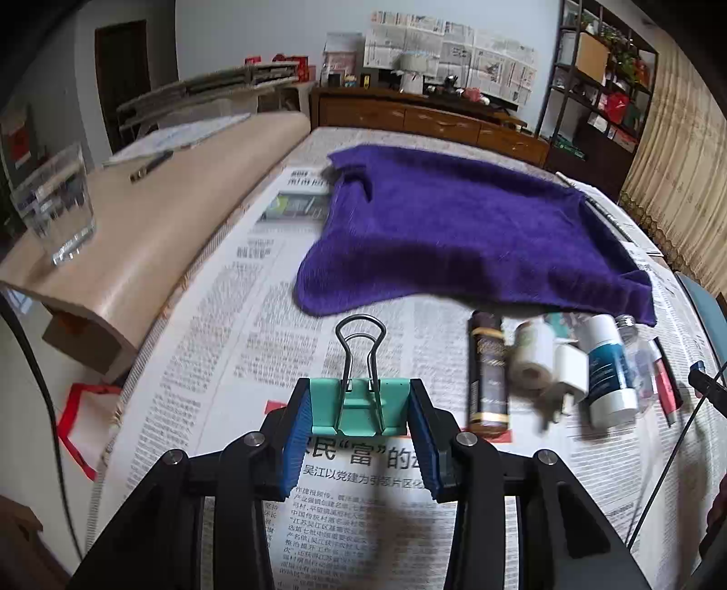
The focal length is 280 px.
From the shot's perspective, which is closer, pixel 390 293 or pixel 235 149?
pixel 390 293

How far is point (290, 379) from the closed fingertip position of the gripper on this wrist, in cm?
4.0

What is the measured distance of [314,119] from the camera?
65.64 inches

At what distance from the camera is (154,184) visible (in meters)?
0.214

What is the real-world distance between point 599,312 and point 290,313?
268 mm

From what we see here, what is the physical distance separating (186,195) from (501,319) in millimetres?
277

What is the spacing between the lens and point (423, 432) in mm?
81

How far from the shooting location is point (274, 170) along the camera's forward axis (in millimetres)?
322

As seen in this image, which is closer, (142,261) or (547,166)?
(142,261)

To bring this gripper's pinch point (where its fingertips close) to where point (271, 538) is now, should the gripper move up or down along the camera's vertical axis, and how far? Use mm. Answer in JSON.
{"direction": "down", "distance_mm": 67}

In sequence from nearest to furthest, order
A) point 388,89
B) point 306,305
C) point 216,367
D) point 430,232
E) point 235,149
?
point 216,367, point 306,305, point 430,232, point 235,149, point 388,89

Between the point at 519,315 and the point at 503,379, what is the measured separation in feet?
0.214

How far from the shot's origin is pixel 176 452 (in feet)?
0.203

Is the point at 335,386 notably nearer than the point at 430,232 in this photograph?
Yes

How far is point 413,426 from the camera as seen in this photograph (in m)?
0.095

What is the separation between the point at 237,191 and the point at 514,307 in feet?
0.937

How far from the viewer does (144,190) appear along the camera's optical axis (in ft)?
0.678

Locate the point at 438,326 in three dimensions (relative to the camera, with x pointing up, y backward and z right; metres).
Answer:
(-0.006, -0.174, 0.051)

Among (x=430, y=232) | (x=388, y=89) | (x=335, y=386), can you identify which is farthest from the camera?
(x=388, y=89)

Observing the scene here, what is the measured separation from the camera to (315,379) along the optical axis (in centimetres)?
11.6

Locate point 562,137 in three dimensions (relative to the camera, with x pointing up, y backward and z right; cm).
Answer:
(155.5, -156.0, 176.9)

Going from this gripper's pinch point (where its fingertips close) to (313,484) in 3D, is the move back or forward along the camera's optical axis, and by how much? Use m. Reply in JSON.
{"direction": "back", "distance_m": 0.018}

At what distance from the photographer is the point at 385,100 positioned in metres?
1.540

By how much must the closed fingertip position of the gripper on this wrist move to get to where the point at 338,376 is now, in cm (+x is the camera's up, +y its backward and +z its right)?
(0.2, -1.9, -1.1)

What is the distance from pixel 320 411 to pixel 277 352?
57 millimetres

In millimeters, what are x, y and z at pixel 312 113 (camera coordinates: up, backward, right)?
(1479, -1627, -341)

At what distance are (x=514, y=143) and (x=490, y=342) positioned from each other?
7.312ft
